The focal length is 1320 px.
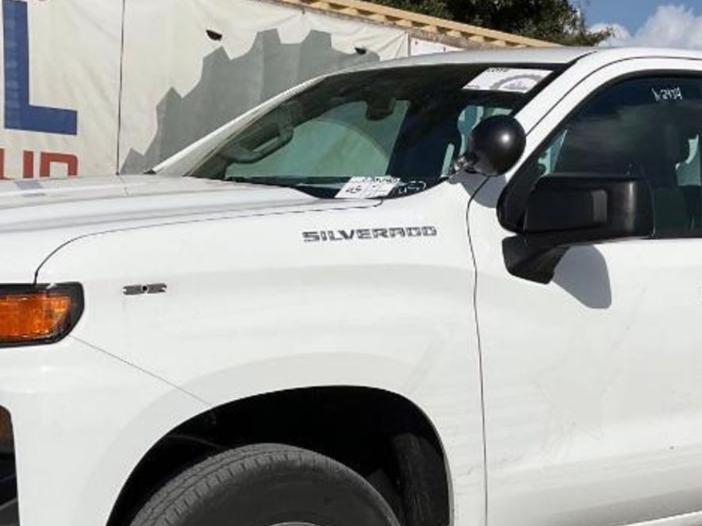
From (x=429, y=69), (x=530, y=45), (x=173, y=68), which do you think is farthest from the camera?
(x=530, y=45)

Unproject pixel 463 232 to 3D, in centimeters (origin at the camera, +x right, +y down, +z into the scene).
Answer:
(31, -8, 358)

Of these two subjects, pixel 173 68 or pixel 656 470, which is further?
pixel 173 68

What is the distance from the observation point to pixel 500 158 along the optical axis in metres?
3.52

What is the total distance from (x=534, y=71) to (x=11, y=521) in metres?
2.16

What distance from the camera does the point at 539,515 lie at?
148 inches

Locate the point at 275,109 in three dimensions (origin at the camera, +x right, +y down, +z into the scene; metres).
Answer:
(-0.27, -0.55, 4.85)

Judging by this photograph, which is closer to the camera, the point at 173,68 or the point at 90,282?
the point at 90,282

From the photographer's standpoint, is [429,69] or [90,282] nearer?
[90,282]

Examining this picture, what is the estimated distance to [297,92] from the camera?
4942 millimetres

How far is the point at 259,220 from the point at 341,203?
33 cm

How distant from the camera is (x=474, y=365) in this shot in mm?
3551

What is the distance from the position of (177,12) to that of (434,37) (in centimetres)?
248

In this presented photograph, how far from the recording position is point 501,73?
423cm

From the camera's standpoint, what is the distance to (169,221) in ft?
10.5

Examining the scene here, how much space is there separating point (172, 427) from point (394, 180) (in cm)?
108

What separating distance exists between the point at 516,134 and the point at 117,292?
1180mm

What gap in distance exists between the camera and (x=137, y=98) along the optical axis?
8.60 m

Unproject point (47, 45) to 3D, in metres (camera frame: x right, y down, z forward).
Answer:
(-1.80, -1.28, 8.07)

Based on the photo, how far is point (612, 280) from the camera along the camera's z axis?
12.7ft

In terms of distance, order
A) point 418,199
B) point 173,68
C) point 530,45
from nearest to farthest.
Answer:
point 418,199 → point 173,68 → point 530,45

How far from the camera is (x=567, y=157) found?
13.2ft

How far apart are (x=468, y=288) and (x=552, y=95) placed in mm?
756
